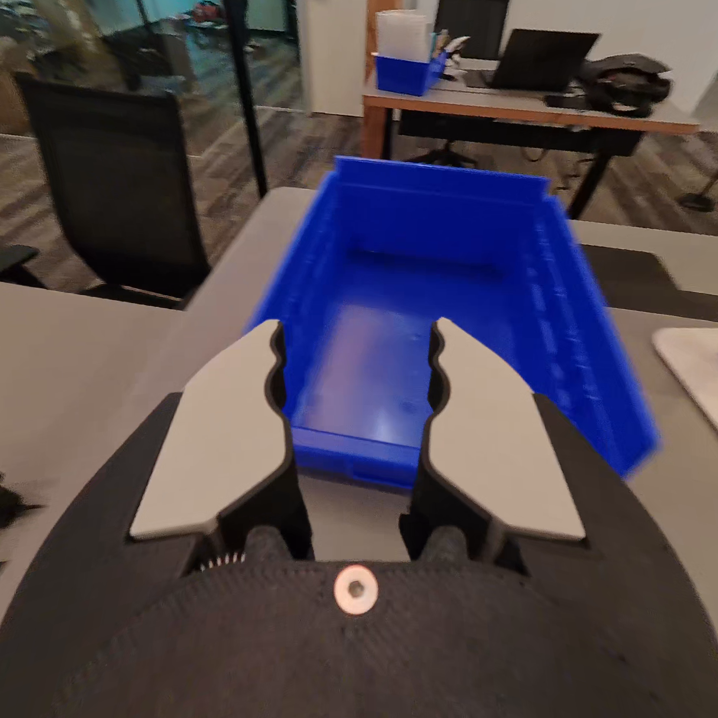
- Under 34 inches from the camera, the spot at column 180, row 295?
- No
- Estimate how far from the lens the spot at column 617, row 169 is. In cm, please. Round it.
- 295 centimetres
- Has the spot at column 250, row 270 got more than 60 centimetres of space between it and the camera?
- No
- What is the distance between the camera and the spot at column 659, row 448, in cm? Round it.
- 28 centimetres
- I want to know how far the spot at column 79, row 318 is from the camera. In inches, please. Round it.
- 29 inches
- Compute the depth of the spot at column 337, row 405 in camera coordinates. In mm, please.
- 286 millimetres
